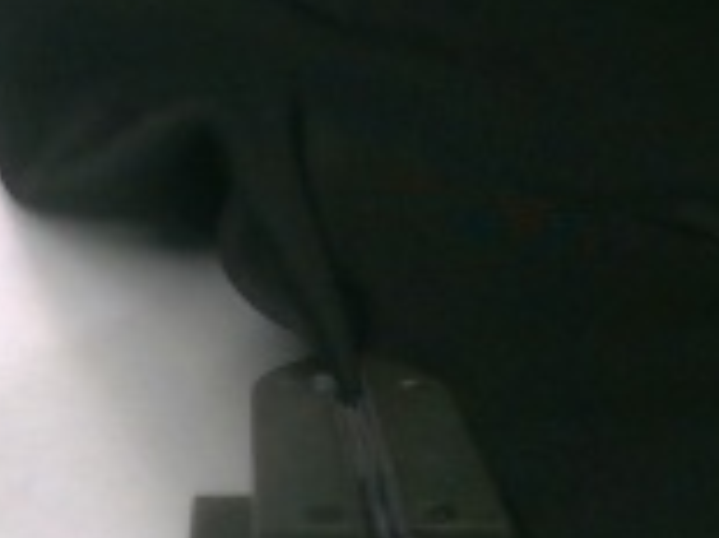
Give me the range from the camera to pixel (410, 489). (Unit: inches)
Pixel (410, 489) sits about 3.2 inches away.

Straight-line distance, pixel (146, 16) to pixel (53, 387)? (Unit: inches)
Best guess: 2.2 inches.

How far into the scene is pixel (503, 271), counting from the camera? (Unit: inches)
About 5.7 inches from the camera.

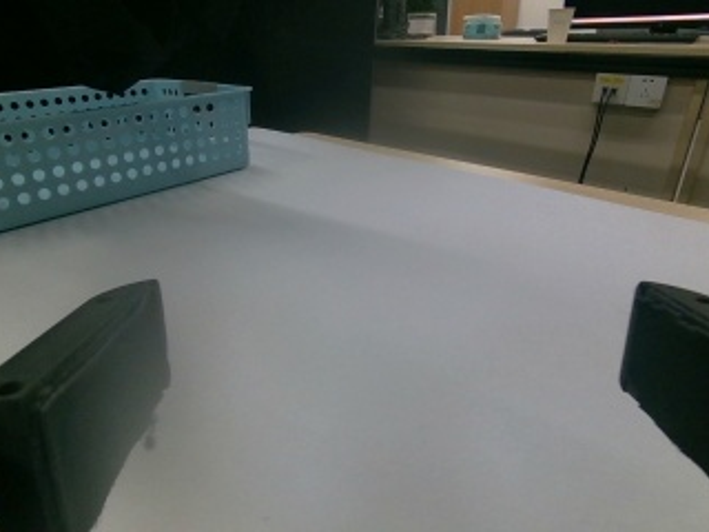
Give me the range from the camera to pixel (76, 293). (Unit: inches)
Pixel (76, 293) sits about 11.7 inches away.

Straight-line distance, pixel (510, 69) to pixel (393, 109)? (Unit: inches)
Best guess: 17.9 inches.

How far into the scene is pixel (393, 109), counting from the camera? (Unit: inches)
About 69.8 inches from the camera.

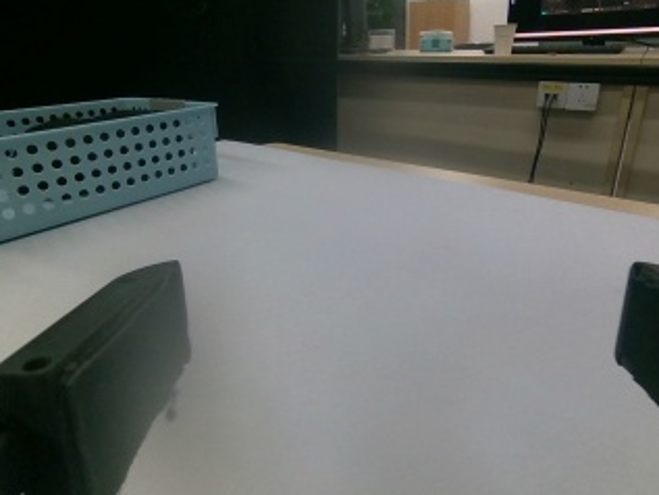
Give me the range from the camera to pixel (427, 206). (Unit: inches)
Pixel (427, 206) sits about 16.5 inches away.

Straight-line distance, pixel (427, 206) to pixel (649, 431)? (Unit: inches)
Best guess: 10.7 inches.

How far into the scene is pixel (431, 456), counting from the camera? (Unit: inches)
About 6.9 inches from the camera.

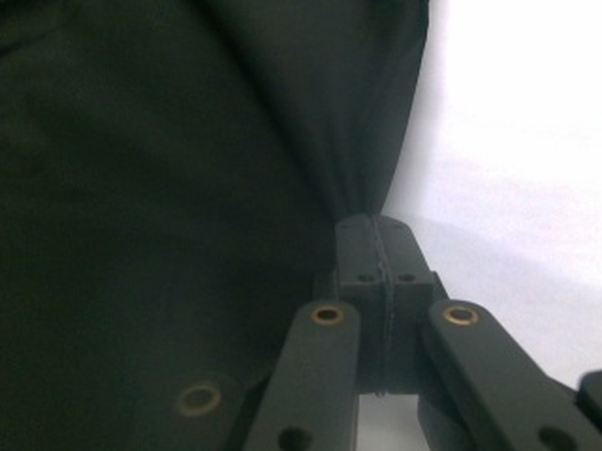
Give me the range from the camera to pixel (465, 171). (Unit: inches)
Pixel (465, 171) sits about 4.8 inches away.

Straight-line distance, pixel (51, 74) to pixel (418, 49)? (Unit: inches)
Best guess: 6.2 inches.

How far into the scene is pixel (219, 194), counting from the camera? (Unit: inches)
About 5.5 inches from the camera.

